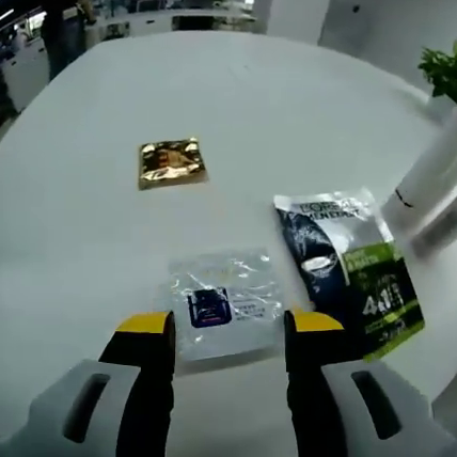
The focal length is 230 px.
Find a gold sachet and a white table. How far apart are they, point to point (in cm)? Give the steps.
Gold sachet: at (171, 161), depth ~ 21.4 cm
White table: at (233, 92), depth ~ 31.7 cm
Difference across the image ~ 15.6 cm
Depth difference = 31.7 - 21.4 = 10.3 cm
Total distance = sqrt(difference across the image**2 + depth difference**2) = sqrt(15.6**2 + 10.3**2) = 18.7 cm
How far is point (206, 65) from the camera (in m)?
0.394
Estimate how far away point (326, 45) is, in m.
2.269
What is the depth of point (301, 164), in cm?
22.8
